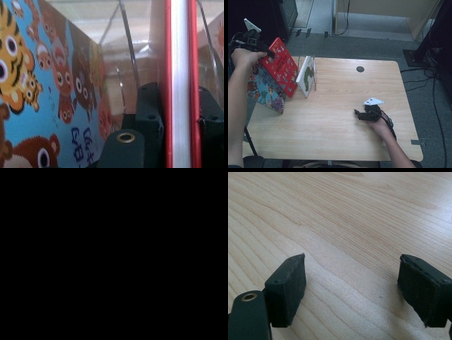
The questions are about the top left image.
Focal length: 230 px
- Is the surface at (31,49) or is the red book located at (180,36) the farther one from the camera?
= surface at (31,49)
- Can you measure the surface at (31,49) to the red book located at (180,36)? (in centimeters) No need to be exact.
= 7
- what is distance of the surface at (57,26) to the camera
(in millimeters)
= 163
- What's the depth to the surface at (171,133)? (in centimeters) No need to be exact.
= 8
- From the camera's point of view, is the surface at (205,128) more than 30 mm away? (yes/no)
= Yes.
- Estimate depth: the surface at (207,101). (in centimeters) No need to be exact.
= 9
